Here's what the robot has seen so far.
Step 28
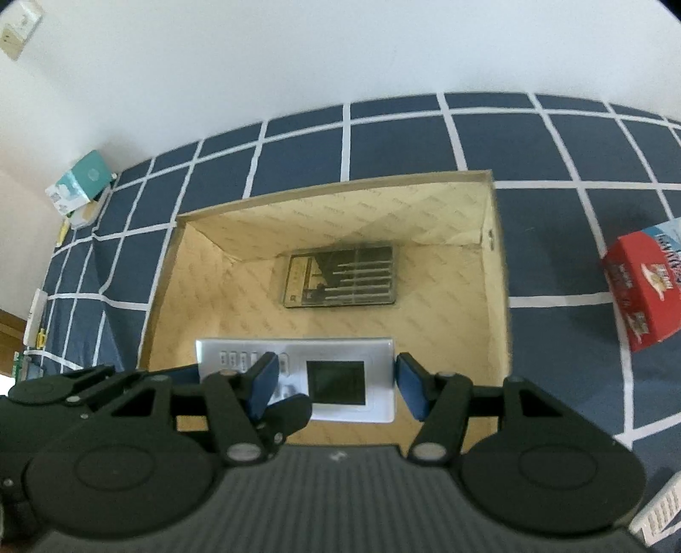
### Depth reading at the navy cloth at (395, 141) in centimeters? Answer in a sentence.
From the viewpoint of this photo, the navy cloth at (395, 141) is 41 cm away.

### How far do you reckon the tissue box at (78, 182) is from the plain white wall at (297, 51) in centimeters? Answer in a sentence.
The distance from the tissue box at (78, 182) to the plain white wall at (297, 51) is 57 cm.

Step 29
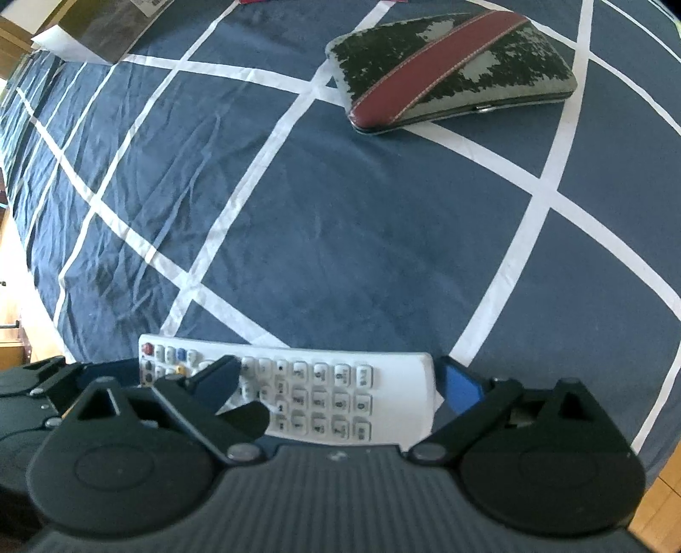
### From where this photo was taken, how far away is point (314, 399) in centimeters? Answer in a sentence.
Point (314, 399) is at a depth of 13 cm.

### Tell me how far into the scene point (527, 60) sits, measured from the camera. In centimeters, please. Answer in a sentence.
Relative to the camera, point (527, 60) sits at a depth of 13 cm.

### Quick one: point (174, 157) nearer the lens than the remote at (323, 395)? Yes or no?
No.

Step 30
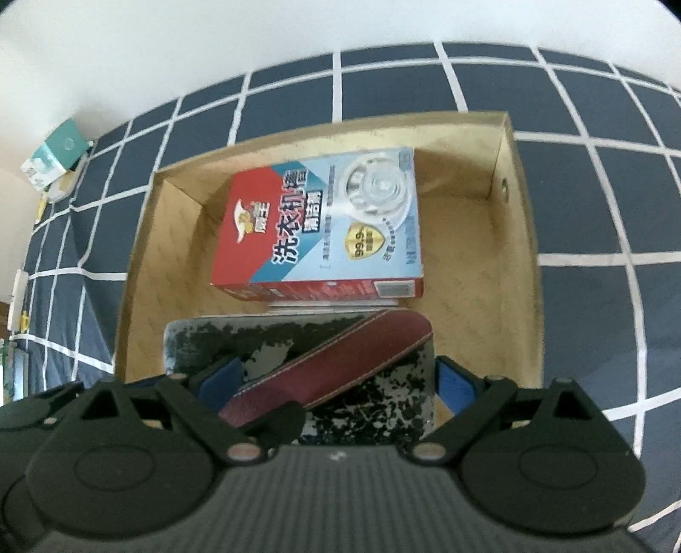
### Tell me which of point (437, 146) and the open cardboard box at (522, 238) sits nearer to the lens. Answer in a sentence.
Of point (437, 146) and the open cardboard box at (522, 238), the one in front from the camera's view is the open cardboard box at (522, 238).

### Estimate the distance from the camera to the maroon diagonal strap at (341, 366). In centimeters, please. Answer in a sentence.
The distance from the camera to the maroon diagonal strap at (341, 366) is 12 cm.

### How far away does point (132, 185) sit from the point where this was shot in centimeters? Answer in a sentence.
From where the picture was taken, point (132, 185) is about 45 cm away.

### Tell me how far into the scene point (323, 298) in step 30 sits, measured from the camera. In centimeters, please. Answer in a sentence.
Point (323, 298) in step 30 lies at roughly 25 cm from the camera.

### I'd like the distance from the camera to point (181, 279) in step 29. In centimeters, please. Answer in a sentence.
The depth of point (181, 279) in step 29 is 19 cm.

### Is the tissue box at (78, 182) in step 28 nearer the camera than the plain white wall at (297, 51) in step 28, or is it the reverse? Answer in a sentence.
Of the plain white wall at (297, 51) in step 28 and the tissue box at (78, 182) in step 28, the one nearer the lens is the plain white wall.

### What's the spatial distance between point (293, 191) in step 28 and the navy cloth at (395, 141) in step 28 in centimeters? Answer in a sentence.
The navy cloth at (395, 141) in step 28 lies at a distance from point (293, 191) in step 28 of about 22 cm.

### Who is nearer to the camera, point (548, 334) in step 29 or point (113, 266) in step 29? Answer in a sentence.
For point (548, 334) in step 29 versus point (113, 266) in step 29, closer to the camera is point (548, 334) in step 29.

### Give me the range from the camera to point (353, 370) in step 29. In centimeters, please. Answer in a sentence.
Measured from the camera, point (353, 370) in step 29 is 13 cm away.

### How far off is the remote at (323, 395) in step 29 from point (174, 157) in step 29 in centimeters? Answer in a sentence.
The Euclidean distance from point (174, 157) in step 29 to the remote at (323, 395) in step 29 measures 20 cm.

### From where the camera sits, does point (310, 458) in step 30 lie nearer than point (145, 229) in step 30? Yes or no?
Yes.

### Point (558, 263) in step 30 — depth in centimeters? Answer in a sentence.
Measured from the camera, point (558, 263) in step 30 is 24 cm away.

